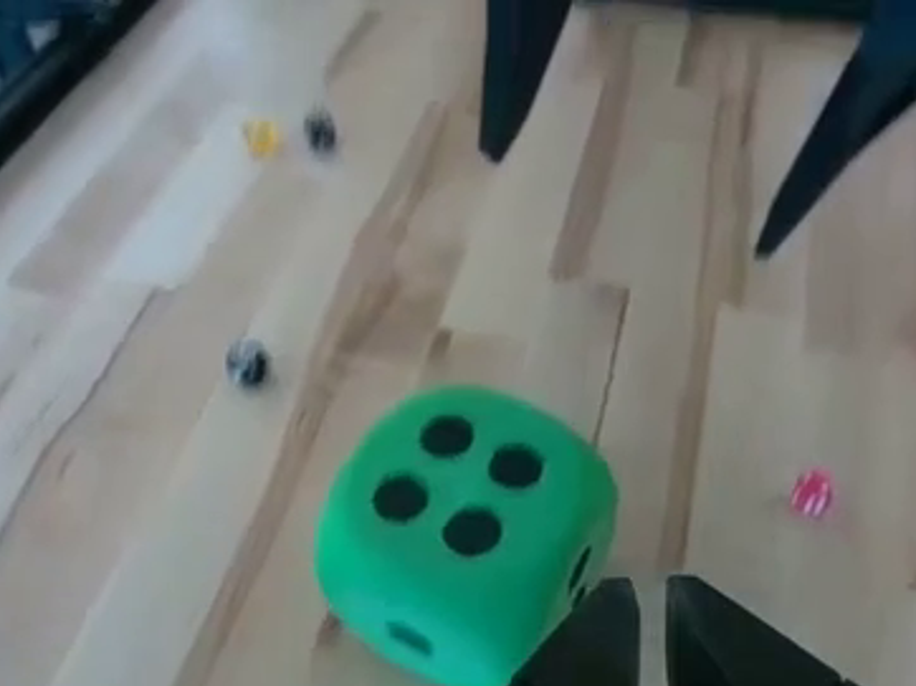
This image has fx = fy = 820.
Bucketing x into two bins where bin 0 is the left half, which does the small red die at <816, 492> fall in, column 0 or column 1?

column 1

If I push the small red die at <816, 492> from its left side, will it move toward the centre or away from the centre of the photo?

away from the centre

